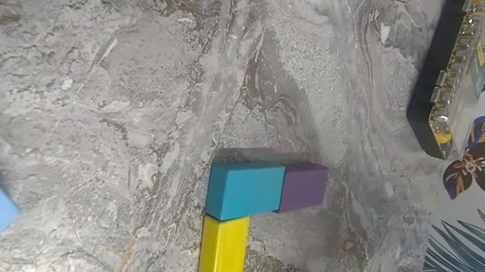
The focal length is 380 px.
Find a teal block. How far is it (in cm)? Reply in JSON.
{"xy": [248, 183], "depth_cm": 23.5}
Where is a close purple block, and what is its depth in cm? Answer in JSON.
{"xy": [304, 176], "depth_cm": 27.8}
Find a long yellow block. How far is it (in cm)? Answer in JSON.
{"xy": [225, 237], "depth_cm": 23.0}
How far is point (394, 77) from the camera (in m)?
0.398
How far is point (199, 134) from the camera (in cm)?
22.1
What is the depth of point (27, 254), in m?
0.163
